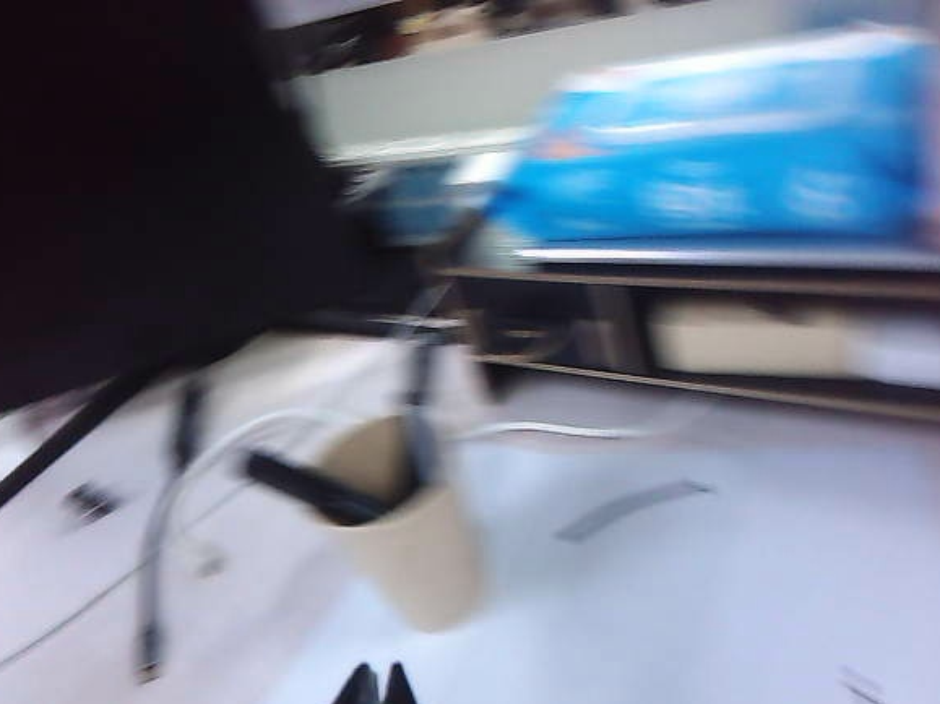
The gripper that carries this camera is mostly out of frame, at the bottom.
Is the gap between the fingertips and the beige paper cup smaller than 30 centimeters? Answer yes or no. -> yes
